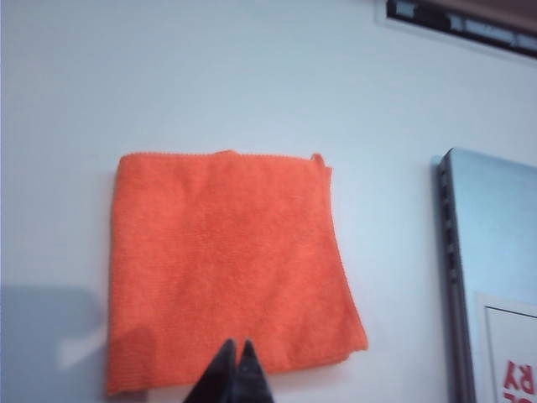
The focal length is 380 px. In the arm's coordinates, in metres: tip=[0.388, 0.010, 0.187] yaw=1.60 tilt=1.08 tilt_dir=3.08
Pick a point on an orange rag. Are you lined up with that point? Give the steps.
Orange rag: at (224, 247)
Where the gripper would land, going straight down: below the picture
Gap right in the picture ≈ -0.003 m
Gap up in the picture ≈ 0.090 m
Picture right, in the arm's axes = (cos(yaw), sin(yaw)) = (cos(1.60), sin(1.60)) = (-0.029, 1.000)
Picture up, in the arm's axes = (-sin(yaw), cos(yaw)) = (-1.000, -0.029)
Move = gap right × picture right + gap up × picture up = -0.003 × (-0.029, 1.000) + 0.090 × (-1.000, -0.029) = (-0.090, -0.006) m
Target = tip + move = (0.388, 0.010) + (-0.090, -0.006) = (0.298, 0.004) m
Length of the move = √((-0.090)² + (-0.006)²) = 0.090 m
Lined up (within 0.02 m)? 0.090 ≥ 0.02, so no
